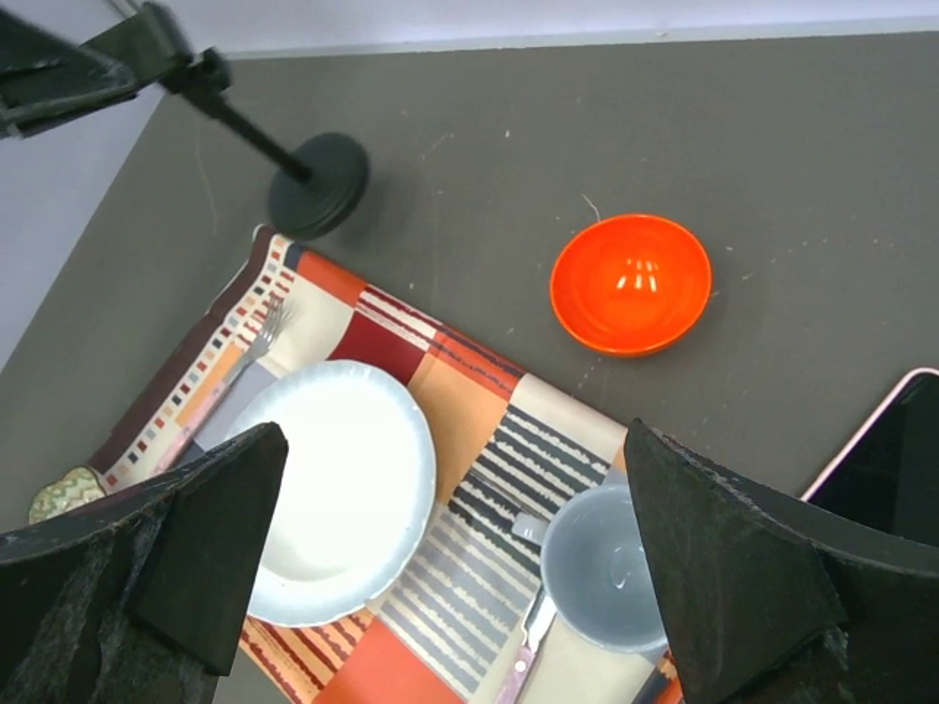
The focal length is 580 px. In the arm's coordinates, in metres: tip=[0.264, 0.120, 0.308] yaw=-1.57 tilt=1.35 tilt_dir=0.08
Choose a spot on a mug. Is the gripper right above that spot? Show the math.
Mug: pixel (594, 568)
Where the gripper would land: (582, 551)
Offset right in the picture ≈ 0.004 m
Offset up in the picture ≈ -0.008 m
Picture right, in the arm's axes = (cos(yaw), sin(yaw)) = (cos(-1.57), sin(-1.57)) = (0.001, -1.000)
Picture up, in the arm's axes = (-sin(yaw), cos(yaw)) = (1.000, 0.001)
Move = offset right × picture right + offset up × picture up = 0.004 × (0.001, -1.000) + (-0.008) × (1.000, 0.001) = (-0.008, -0.004) m
Goal = tip + move = (0.264, 0.120) + (-0.008, -0.004) = (0.256, 0.116) m
Distance to move = √((-0.008)² + (-0.004)²) = 0.009 m
Lined up (within 0.02 m)? 0.009 < 0.02, so yes
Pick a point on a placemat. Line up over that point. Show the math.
Placemat: pixel (517, 443)
Where the gripper would land: (582, 551)
Offset right in the picture ≈ -0.051 m
Offset up in the picture ≈ 0.090 m
Picture right, in the arm's axes = (cos(yaw), sin(yaw)) = (cos(-1.57), sin(-1.57)) = (0.001, -1.000)
Picture up, in the arm's axes = (-sin(yaw), cos(yaw)) = (1.000, 0.001)
Move = offset right × picture right + offset up × picture up = -0.051 × (0.001, -1.000) + 0.090 × (1.000, 0.001) = (0.090, 0.051) m
Goal = tip + move = (0.264, 0.120) + (0.090, 0.051) = (0.354, 0.171) m
Distance to move = √(0.090² + 0.051²) = 0.103 m
Lined up to begin with (within 0.02 m)? 0.103 ≥ 0.02, so no
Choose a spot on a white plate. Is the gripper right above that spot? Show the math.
White plate: pixel (360, 473)
Where the gripper would land: (582, 551)
Offset right in the picture ≈ -0.183 m
Offset up in the picture ≈ 0.077 m
Picture right, in the arm's axes = (cos(yaw), sin(yaw)) = (cos(-1.57), sin(-1.57)) = (0.001, -1.000)
Picture up, in the arm's axes = (-sin(yaw), cos(yaw)) = (1.000, 0.001)
Move = offset right × picture right + offset up × picture up = -0.183 × (0.001, -1.000) + 0.077 × (1.000, 0.001) = (0.077, 0.183) m
Goal = tip + move = (0.264, 0.120) + (0.077, 0.183) = (0.341, 0.303) m
Distance to move = √(0.077² + 0.183²) = 0.199 m
Lined up (within 0.02 m)? 0.199 ≥ 0.02, so no
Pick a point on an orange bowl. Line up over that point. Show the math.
Orange bowl: pixel (631, 279)
Where the gripper would land: (582, 551)
Offset right in the picture ≈ 0.051 m
Offset up in the picture ≈ 0.199 m
Picture right, in the arm's axes = (cos(yaw), sin(yaw)) = (cos(-1.57), sin(-1.57)) = (0.001, -1.000)
Picture up, in the arm's axes = (-sin(yaw), cos(yaw)) = (1.000, 0.001)
Move = offset right × picture right + offset up × picture up = 0.051 × (0.001, -1.000) + 0.199 × (1.000, 0.001) = (0.199, -0.051) m
Goal = tip + move = (0.264, 0.120) + (0.199, -0.051) = (0.463, 0.069) m
Distance to move = √(0.199² + (-0.051)²) = 0.205 m
Lined up to begin with (within 0.02 m)? 0.205 ≥ 0.02, so no
